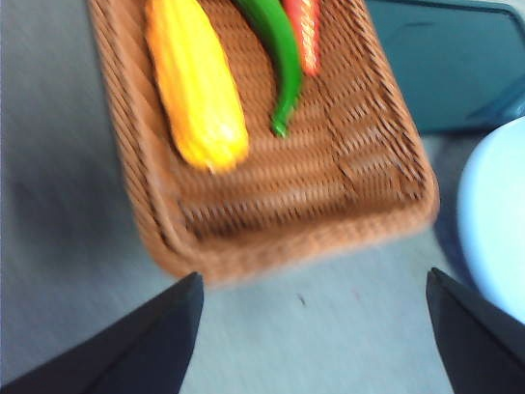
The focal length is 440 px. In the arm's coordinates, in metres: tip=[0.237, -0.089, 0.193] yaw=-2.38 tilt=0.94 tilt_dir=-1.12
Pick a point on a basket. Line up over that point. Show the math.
Basket: at (289, 197)
Going straight down, the gripper lands at: (207, 361)
Gap right in the picture ≈ 0.042 m
Gap up in the picture ≈ 0.109 m
Picture right, in the arm's axes = (cos(yaw), sin(yaw)) = (cos(-2.38), sin(-2.38)) = (-0.724, -0.690)
Picture up, in the arm's axes = (-sin(yaw), cos(yaw)) = (0.690, -0.724)
Move = gap right * picture right + gap up * picture up = 0.042 * (-0.724, -0.690) + 0.109 * (0.690, -0.724) = (0.045, -0.108) m
New position = tip + move = (0.237, -0.089) + (0.045, -0.108) = (0.282, -0.197) m
Length of the move = sqrt(0.045^2 + (-0.108)^2) = 0.117 m
Already lined up (within 0.02 m)? 0.117 >= 0.02, so no
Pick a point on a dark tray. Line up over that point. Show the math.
Dark tray: at (450, 66)
Going straight down, the gripper lands at: (207, 361)
Gap right in the picture ≈ 0.219 m
Gap up in the picture ≈ 0.297 m
Picture right, in the arm's axes = (cos(yaw), sin(yaw)) = (cos(-2.38), sin(-2.38)) = (-0.724, -0.690)
Picture up, in the arm's axes = (-sin(yaw), cos(yaw)) = (0.690, -0.724)
Move = gap right * picture right + gap up * picture up = 0.219 * (-0.724, -0.690) + 0.297 * (0.690, -0.724) = (0.046, -0.366) m
New position = tip + move = (0.237, -0.089) + (0.046, -0.366) = (0.283, -0.455) m
Length of the move = sqrt(0.046^2 + (-0.366)^2) = 0.369 m
Already lined up (within 0.02 m)? 0.369 >= 0.02, so no
